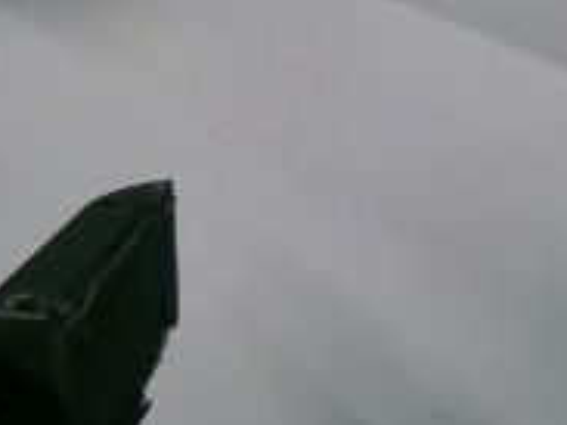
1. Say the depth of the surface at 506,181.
Somewhere near 17.7 cm.
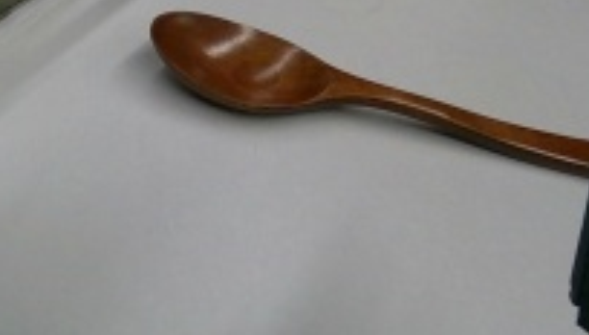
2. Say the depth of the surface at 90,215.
Somewhere near 18.4 cm.
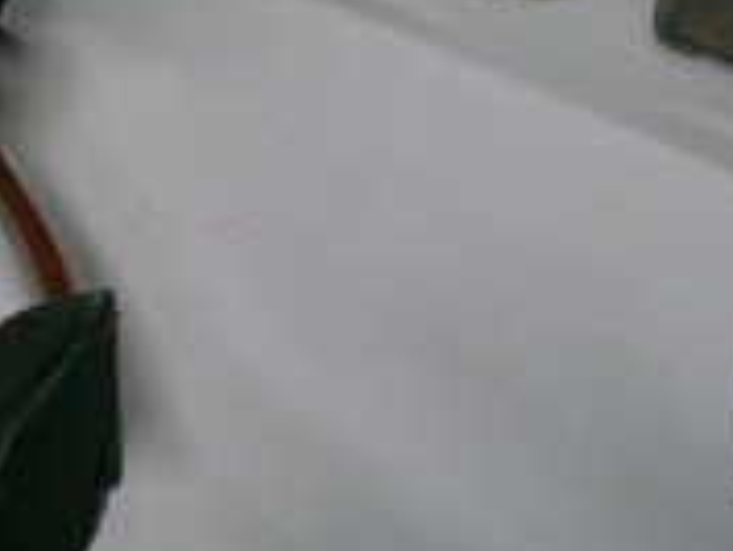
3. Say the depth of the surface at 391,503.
Somewhere near 15.5 cm.
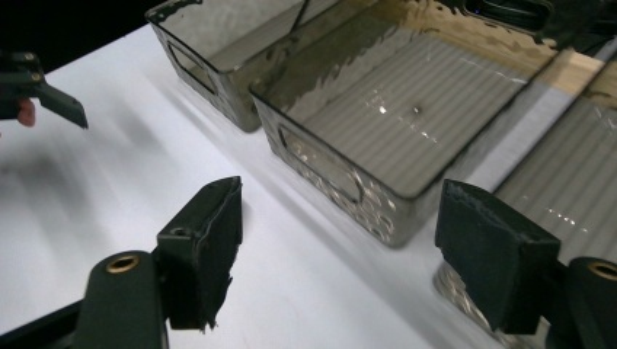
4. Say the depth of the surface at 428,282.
Somewhere near 21.7 cm.
